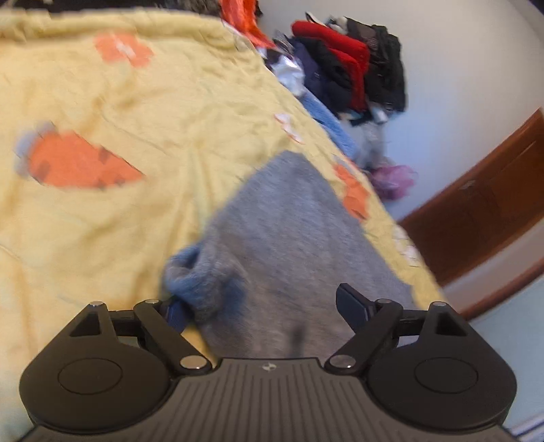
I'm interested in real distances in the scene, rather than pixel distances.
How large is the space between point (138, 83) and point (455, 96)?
7.443 ft

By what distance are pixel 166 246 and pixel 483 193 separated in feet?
8.08

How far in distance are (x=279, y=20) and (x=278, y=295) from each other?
2539 mm

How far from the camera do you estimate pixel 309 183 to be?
27.2cm

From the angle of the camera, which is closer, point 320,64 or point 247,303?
point 247,303

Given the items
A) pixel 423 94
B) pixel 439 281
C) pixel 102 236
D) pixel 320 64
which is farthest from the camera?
pixel 439 281

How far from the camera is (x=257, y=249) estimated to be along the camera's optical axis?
172mm

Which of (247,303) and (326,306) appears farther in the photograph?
(326,306)

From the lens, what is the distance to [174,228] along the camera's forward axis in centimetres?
16.1

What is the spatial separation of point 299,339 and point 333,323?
0.04 m

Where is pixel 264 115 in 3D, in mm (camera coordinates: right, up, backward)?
(-4, 155, -329)

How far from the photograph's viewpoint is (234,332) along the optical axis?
0.441ft

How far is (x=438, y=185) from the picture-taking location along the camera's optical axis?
181.7 cm

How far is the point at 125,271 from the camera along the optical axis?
0.405 feet

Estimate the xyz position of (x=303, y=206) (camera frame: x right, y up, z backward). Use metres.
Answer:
(0.035, 0.019, -0.238)

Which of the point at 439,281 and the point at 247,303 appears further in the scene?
the point at 439,281

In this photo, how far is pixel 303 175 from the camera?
10.77 inches

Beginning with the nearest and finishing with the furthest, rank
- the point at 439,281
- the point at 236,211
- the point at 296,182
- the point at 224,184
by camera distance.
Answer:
1. the point at 236,211
2. the point at 224,184
3. the point at 296,182
4. the point at 439,281

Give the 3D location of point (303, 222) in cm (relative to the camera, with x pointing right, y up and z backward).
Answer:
(3.2, 0.4, -22.4)

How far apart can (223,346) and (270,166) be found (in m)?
0.18

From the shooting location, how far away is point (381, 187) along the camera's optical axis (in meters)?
1.74

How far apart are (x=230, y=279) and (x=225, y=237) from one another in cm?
3.1

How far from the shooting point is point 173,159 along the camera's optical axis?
0.19 meters
